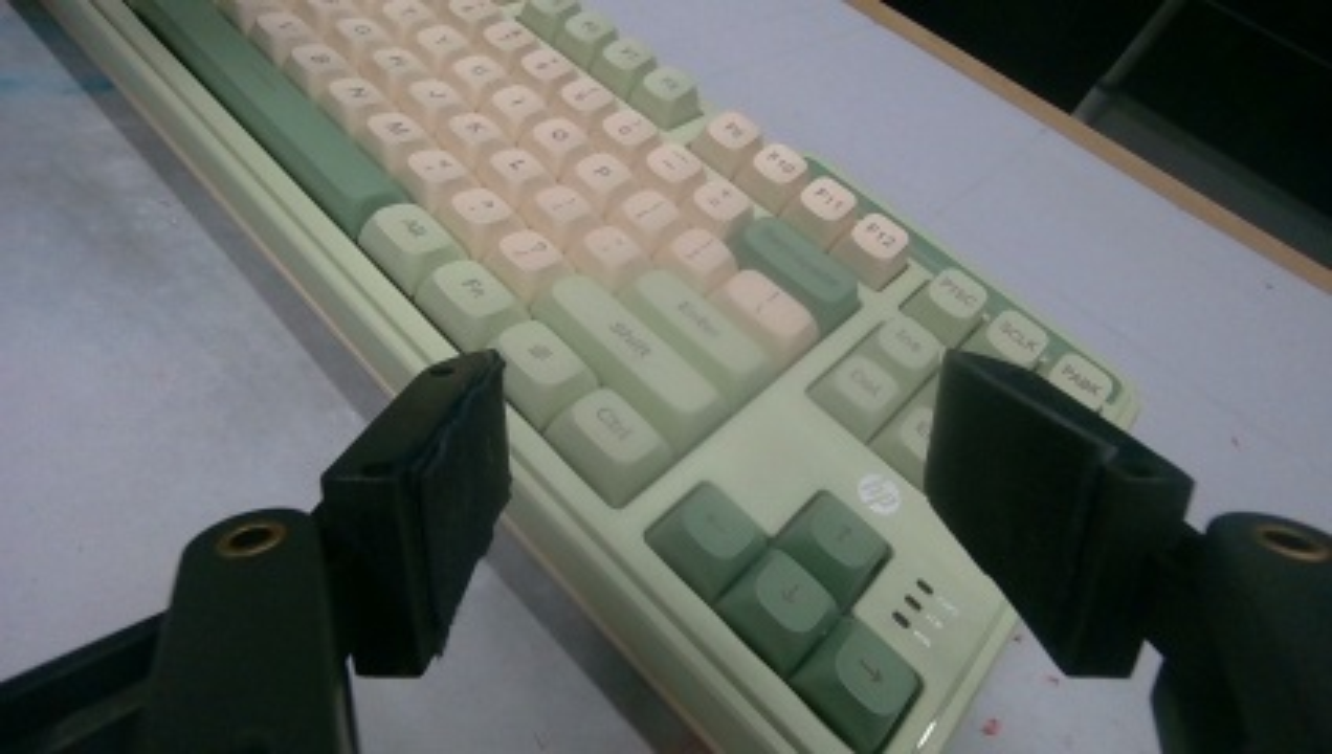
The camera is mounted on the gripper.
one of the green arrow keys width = 1.8 cm
